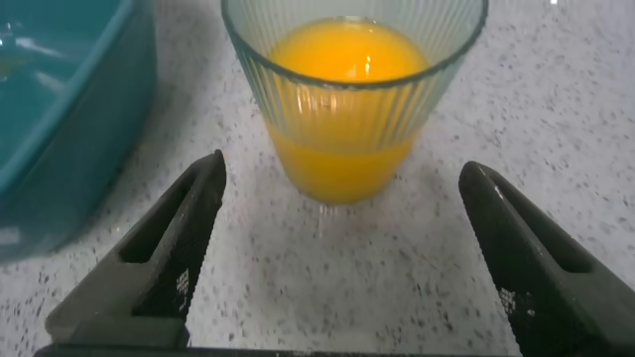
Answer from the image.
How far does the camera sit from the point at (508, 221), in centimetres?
9.2 cm

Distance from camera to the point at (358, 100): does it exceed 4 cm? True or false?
true

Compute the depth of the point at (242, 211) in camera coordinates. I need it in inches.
7.3 in

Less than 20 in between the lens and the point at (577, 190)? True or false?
true

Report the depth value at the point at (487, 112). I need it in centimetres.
21.1 cm

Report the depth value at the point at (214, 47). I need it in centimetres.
24.0 cm

